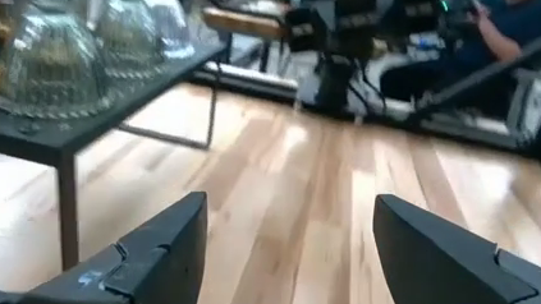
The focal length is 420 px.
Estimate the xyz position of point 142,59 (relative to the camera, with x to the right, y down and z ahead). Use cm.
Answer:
(-10.0, -7.2, 31.9)

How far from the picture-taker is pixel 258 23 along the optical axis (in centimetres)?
191.8

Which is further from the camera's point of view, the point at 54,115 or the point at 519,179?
the point at 519,179

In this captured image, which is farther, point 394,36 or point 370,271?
point 394,36

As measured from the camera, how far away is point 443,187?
1.858 feet

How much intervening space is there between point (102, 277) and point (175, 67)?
322 millimetres

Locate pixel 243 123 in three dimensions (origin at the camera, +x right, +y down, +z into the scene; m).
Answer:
(-0.043, -0.045, 0.645)

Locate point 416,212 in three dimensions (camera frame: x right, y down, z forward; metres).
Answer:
(0.032, 0.013, 0.093)

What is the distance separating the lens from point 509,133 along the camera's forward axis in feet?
2.52

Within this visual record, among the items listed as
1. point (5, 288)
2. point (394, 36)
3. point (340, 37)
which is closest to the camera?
point (5, 288)

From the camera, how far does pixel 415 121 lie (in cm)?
75.0

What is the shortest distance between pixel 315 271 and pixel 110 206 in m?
0.20

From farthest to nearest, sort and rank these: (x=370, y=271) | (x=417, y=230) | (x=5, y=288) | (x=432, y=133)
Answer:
1. (x=432, y=133)
2. (x=370, y=271)
3. (x=5, y=288)
4. (x=417, y=230)

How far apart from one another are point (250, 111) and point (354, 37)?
22.9 cm

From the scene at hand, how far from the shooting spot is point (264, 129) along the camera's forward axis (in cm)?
63.9

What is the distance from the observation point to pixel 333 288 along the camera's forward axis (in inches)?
13.74

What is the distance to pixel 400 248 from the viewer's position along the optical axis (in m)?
0.09

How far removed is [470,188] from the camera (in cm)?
57.7

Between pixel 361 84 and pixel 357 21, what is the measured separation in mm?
247

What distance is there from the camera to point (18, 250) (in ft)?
1.04

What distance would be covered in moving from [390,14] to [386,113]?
297mm

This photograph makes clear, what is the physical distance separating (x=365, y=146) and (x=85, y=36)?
49.0cm
